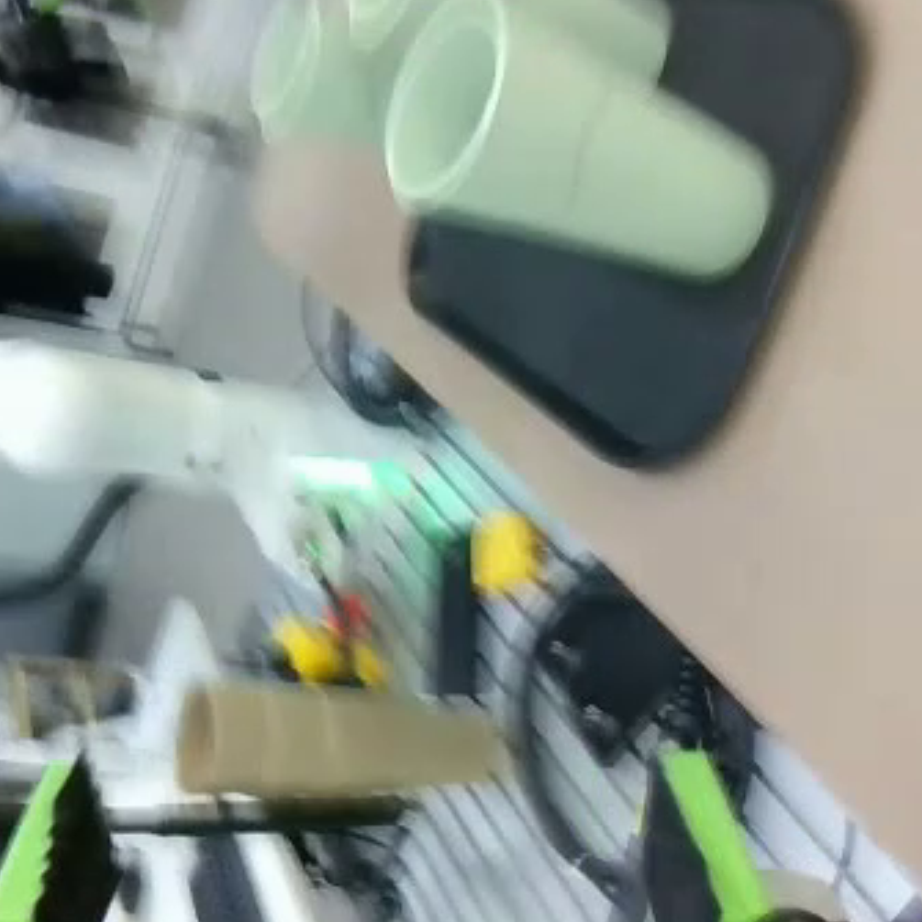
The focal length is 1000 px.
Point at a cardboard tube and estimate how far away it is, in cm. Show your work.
Location: (254, 736)
Edges: (337, 796), (345, 689)
Apparent span = sqrt((345 - 337)**2 + (796 - 689)**2) = 107 px
Real span ~ 7.9 cm
Depth = focal length * real span / apparent span = 1000 * 7.9 / 107 = 73.8 cm
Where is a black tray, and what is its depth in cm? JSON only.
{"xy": [634, 356], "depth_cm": 49.1}
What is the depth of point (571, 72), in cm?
35.6
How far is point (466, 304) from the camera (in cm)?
63.7
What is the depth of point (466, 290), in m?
0.64
